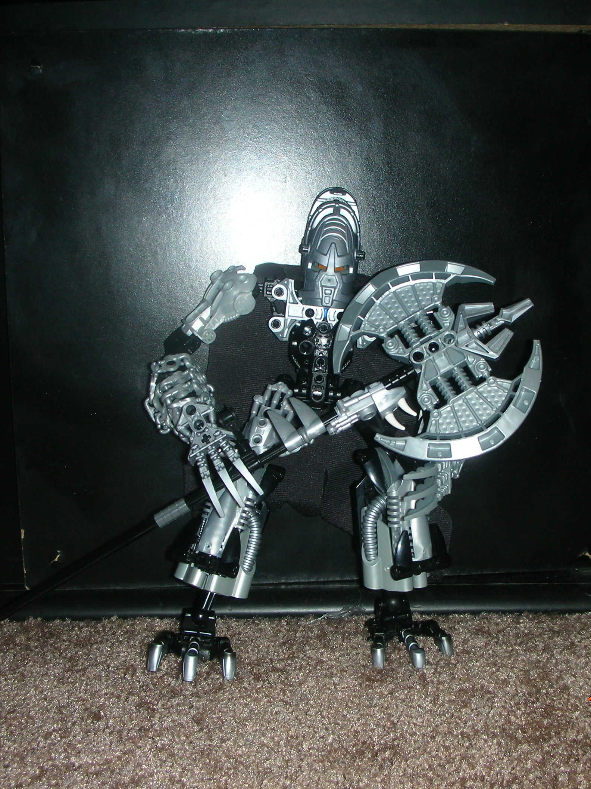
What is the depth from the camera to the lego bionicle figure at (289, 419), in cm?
51.5
